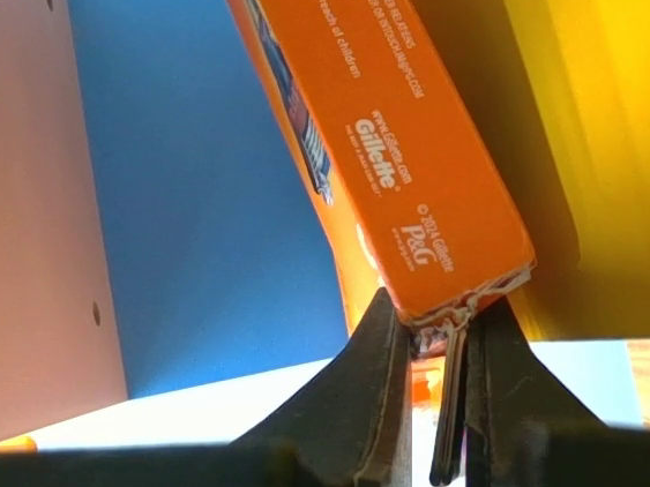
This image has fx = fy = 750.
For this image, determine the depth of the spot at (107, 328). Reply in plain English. From the lens, the spot at (107, 328) is about 31.6 centimeters away.
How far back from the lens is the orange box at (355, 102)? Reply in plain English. Looking through the camera, the orange box at (355, 102) is about 11.9 centimeters away.
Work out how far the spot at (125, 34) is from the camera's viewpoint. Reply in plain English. The camera sees the spot at (125, 34) at a depth of 35.2 centimeters.
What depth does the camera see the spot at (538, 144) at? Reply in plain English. Relative to the camera, the spot at (538, 144) sits at a depth of 11.9 centimeters.
